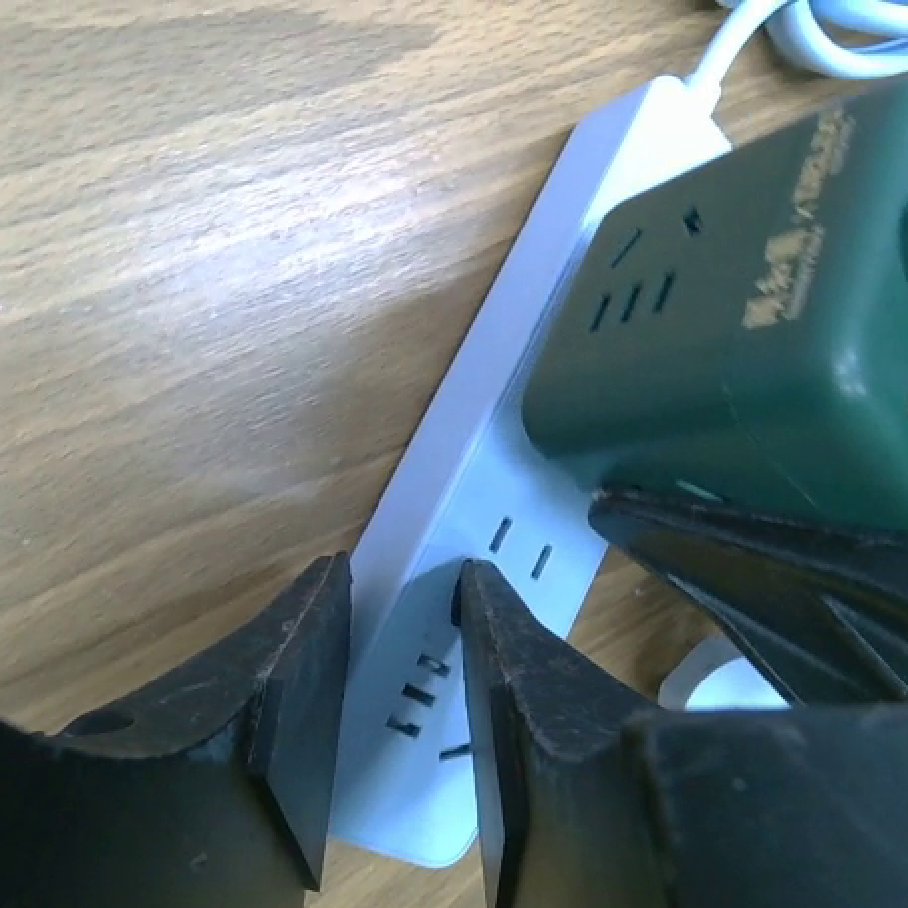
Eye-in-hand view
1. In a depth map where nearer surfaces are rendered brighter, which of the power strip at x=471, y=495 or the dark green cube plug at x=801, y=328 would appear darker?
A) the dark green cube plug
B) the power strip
B)
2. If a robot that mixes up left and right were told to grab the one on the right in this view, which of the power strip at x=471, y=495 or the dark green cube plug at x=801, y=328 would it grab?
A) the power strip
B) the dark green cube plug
A)
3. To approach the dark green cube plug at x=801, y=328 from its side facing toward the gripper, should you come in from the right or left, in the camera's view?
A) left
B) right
A)
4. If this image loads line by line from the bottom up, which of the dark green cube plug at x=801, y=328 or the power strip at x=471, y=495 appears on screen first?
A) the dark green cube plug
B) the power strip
B)
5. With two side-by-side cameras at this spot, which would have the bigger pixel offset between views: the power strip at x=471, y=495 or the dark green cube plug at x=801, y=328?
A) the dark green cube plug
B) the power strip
A)
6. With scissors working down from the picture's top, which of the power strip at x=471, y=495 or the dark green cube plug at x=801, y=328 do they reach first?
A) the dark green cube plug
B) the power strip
A)
